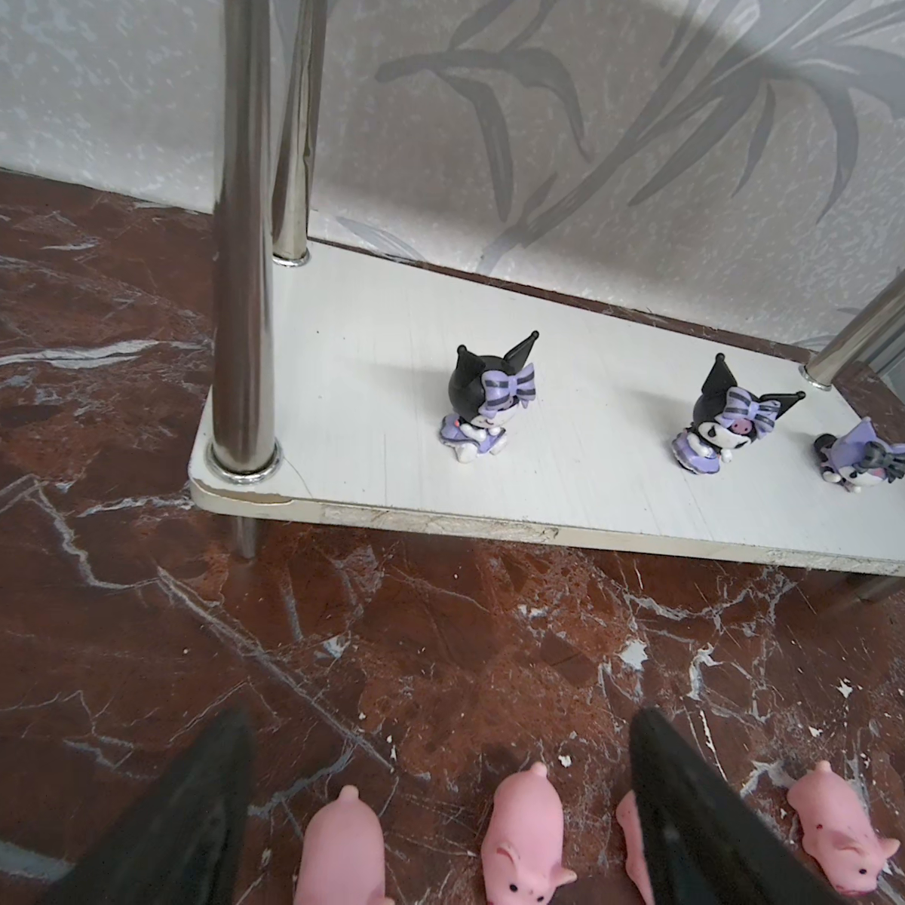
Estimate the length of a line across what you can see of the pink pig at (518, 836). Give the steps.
Actual size ≈ 3.3 cm
Opposite edges: (483, 844), (562, 828)
Size in the image = √((562 - 483)² + (844 - 828)²) = 81 px
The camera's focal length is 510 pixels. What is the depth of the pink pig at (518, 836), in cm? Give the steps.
Depth = focal length × actual size / size in the image = 510 × 3.3 / 81 = 20.8 cm
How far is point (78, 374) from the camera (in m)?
0.299
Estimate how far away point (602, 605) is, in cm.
31.3
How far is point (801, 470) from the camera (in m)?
0.354
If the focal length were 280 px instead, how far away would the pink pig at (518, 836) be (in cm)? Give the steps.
Depth = focal length × actual size / size in the image = 280 × 3.3 / 81 = 11.4 cm
